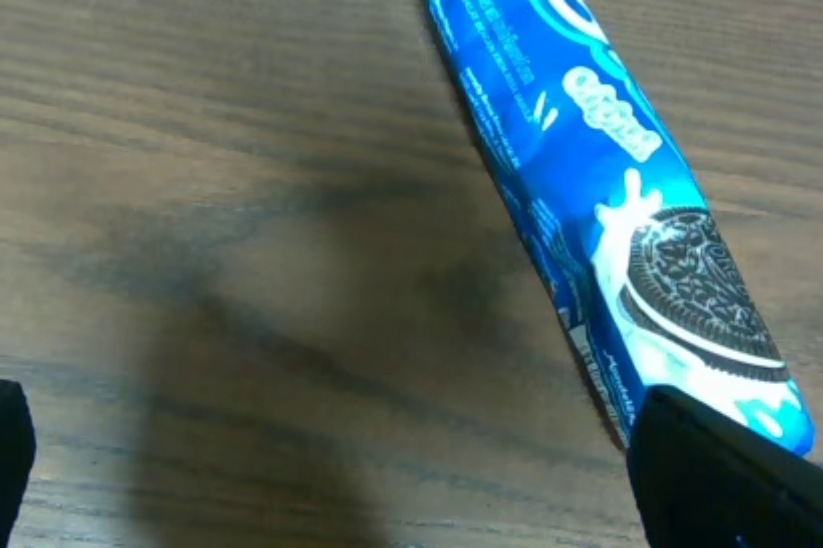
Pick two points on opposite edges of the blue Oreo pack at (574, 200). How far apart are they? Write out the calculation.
Actual size ≈ 4.9 cm
Opposite edges: (517, 229), (678, 150)
Size in pixels = √((678 − 517)² + (229 − 150)²) = 179 px
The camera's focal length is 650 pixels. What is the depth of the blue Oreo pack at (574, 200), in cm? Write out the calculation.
Distance = focal length × actual size / size in pixels = 650 × 4.9 / 179 = 17.8 cm
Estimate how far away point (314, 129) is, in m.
0.214
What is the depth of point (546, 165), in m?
0.179
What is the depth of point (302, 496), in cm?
17.5
